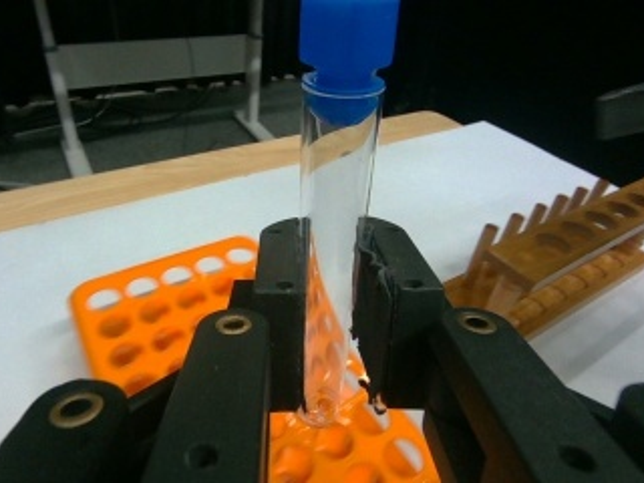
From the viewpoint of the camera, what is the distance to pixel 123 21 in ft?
5.59

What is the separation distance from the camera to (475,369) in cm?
6.2

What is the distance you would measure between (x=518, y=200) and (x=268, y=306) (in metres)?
0.48

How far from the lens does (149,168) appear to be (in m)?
0.48

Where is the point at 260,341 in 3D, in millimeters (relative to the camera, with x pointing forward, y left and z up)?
(67, 10, -15)

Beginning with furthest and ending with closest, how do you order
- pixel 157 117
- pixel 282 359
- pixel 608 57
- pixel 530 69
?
1. pixel 157 117
2. pixel 530 69
3. pixel 608 57
4. pixel 282 359

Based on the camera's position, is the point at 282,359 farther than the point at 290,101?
No

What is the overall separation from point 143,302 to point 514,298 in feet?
0.74

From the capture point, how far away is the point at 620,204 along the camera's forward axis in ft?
1.12

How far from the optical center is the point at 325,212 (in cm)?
8.1

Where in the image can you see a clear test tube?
[335,192]

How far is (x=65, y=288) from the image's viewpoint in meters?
0.31

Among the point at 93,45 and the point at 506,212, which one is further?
the point at 93,45

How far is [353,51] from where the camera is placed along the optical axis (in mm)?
63

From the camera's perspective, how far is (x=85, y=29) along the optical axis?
5.335ft

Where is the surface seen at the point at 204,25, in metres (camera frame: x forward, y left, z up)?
(1.951, 0.538, 0.986)

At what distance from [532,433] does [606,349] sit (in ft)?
1.15

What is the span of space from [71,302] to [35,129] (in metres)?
1.88
